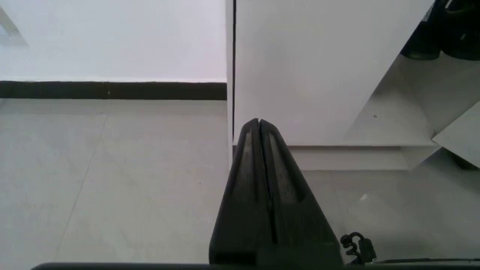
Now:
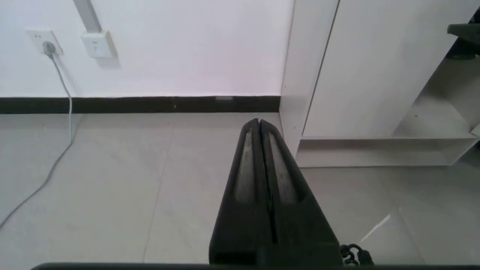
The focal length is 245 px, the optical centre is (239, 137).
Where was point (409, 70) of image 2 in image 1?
[350, 70]
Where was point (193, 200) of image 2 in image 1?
[112, 206]
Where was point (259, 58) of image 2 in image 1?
[196, 40]
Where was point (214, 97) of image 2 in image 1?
[154, 83]
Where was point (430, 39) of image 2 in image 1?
[374, 32]
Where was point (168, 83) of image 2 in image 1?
[94, 67]
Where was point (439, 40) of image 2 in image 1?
[385, 33]
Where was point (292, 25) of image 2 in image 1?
out of view
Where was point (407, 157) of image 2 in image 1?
[364, 161]
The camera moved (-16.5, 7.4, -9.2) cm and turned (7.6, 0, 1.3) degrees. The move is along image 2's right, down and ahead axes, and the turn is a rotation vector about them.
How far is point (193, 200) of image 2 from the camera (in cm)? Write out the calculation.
In image 1: (112, 206)
Lens distortion: small
Without the rotation = (112, 206) rotated by (-7.6, 0, -1.3) degrees = (108, 246)
Parallax in x = 108 - 193 = -85 px
Pixels from centre = 108 - 239 = -131 px
Depth = (focal length · move right - pixels from centre · move ahead) / parallax = (245 · (-16.5) - (-131) · (-9.2)) / (-85) = (-4042.5 - 1205.2) / (-85) = -5247.7 / (-85) = 61.7 cm
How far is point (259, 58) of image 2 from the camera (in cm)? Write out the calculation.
In image 1: (196, 40)
Lens distortion: small
Without the rotation = (196, 40) rotated by (-7.6, 0, -1.3) degrees = (196, 77)
Parallax in x = 196 - 259 = -63 px
Pixels from centre = 196 - 239 = -43 px
Depth = (focal length · move right - pixels from centre · move ahead) / parallax = (245 · (-16.5) - (-43) · (-9.2)) / (-63) = (-4042.5 - 395.6) / (-63) = -4438.1 / (-63) = 70.4 cm
